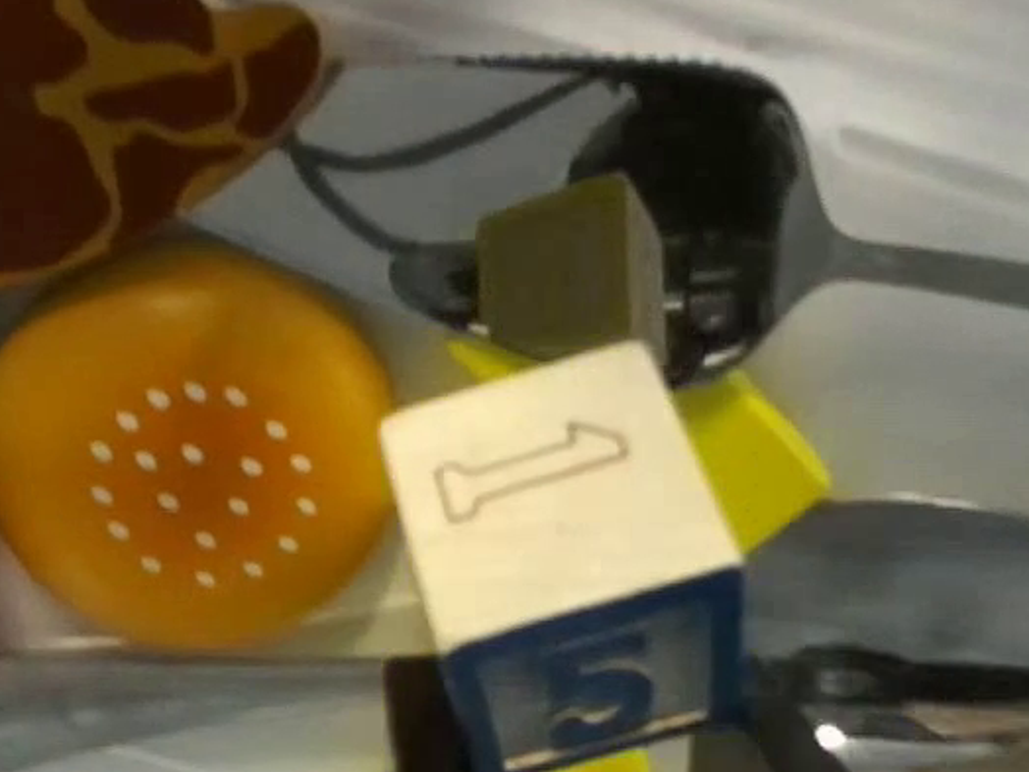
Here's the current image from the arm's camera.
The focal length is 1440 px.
Q: Let's figure out how wide the small wooden block @ (x=576, y=556) is.
A: 3.0 centimeters.
Q: nearer the camera? the small wooden block @ (x=576, y=556) or the orange disc
A: The small wooden block.
